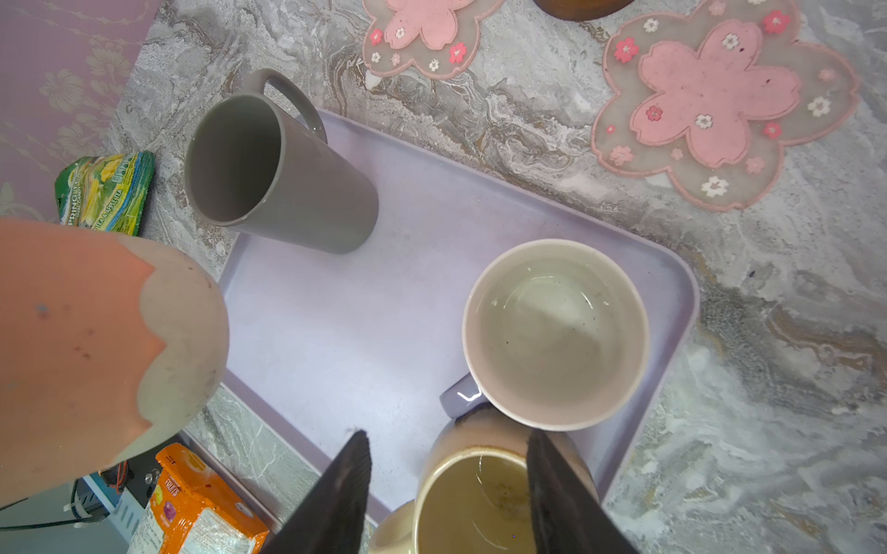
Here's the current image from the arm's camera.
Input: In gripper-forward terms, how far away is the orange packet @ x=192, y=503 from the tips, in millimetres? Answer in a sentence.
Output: Counting only the direction the gripper points, the orange packet @ x=192, y=503 is ahead of the jaw tips by 103 mm.
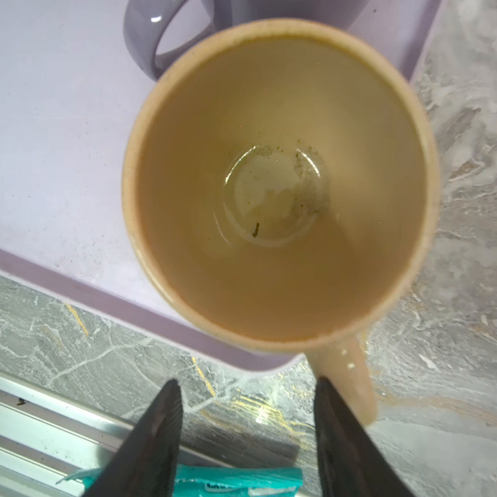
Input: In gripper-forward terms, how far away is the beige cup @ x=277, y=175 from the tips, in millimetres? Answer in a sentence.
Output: Counting only the direction the gripper points, the beige cup @ x=277, y=175 is ahead of the jaw tips by 90 mm.
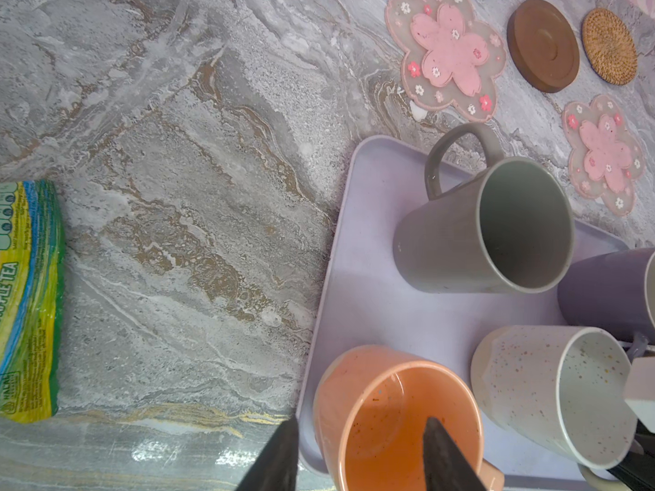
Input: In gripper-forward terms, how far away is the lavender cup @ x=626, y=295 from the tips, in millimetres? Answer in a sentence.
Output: Counting only the direction the gripper points, the lavender cup @ x=626, y=295 is ahead of the jaw tips by 169 mm.
